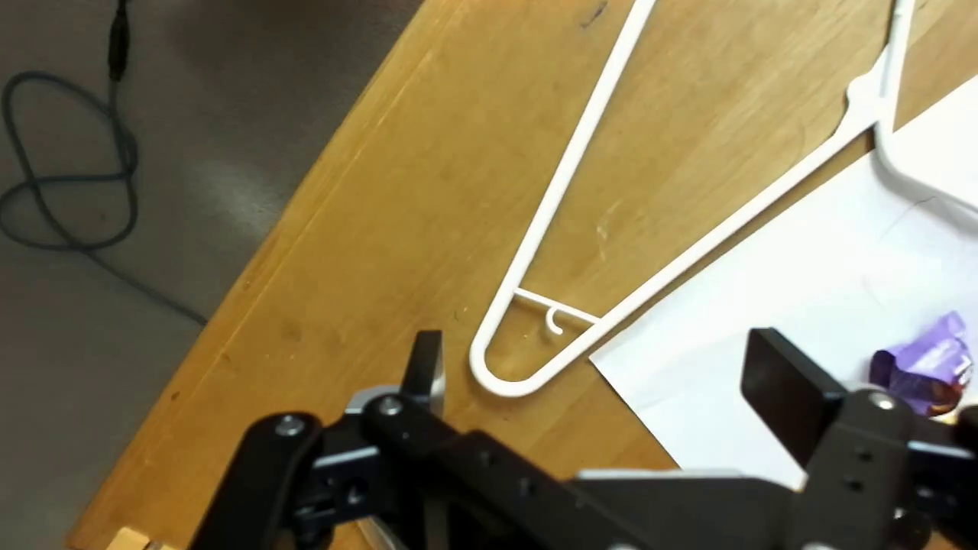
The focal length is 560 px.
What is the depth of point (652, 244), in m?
0.289
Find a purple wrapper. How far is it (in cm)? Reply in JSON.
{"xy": [921, 369], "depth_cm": 28.0}
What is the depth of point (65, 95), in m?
0.945
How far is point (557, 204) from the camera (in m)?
0.276
